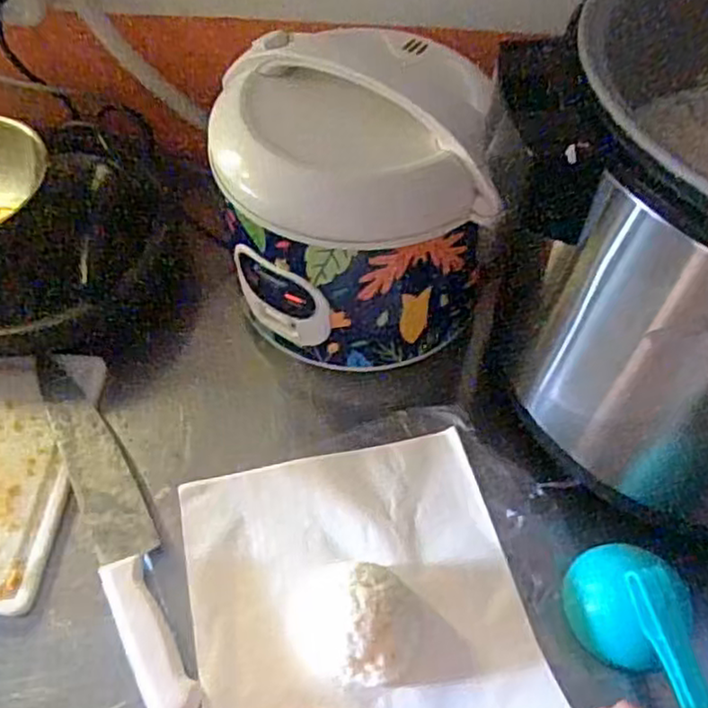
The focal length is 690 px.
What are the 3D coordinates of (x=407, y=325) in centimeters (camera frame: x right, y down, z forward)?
(4.6, -2.4, 59.5)

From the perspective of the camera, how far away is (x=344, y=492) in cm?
59.1

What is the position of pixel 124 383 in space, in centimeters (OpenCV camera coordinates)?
(-22.1, 2.8, 66.5)

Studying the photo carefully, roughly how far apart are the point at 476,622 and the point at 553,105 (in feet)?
1.259

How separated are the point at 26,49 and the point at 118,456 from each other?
397mm

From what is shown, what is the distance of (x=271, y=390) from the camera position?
2.192ft

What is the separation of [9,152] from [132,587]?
439mm

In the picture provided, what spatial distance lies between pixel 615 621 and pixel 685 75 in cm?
45.5

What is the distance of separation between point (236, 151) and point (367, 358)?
210 mm

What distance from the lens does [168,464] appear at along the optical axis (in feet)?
2.014

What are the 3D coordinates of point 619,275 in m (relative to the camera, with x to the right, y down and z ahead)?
(0.185, -0.055, 0.480)

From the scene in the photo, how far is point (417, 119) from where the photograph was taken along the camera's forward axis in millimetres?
521

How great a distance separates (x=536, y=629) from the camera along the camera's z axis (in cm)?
52.8

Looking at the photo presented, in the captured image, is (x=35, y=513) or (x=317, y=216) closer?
(x=317, y=216)

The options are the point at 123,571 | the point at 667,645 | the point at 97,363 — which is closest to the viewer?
the point at 667,645

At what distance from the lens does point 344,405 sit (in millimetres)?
645

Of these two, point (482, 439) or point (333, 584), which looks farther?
point (482, 439)

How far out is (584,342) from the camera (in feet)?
1.751

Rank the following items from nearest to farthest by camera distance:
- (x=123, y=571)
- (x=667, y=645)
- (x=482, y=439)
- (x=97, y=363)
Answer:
(x=667, y=645) < (x=123, y=571) < (x=482, y=439) < (x=97, y=363)

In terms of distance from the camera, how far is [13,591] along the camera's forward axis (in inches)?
21.25

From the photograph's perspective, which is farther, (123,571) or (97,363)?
(97,363)

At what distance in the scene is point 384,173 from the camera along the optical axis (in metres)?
0.521

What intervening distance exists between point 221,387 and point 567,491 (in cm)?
33.2
